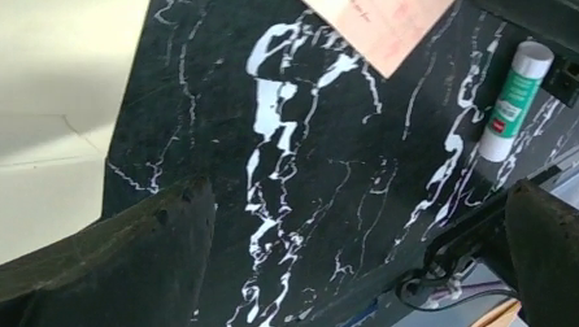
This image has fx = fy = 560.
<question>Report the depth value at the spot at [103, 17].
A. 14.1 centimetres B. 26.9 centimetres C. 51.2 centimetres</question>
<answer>A.</answer>
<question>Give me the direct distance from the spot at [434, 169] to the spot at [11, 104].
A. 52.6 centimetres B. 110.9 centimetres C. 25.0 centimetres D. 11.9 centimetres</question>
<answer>C.</answer>
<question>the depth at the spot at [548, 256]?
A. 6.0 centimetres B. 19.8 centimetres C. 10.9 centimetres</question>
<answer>C.</answer>
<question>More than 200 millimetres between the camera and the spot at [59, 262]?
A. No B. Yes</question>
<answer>A.</answer>
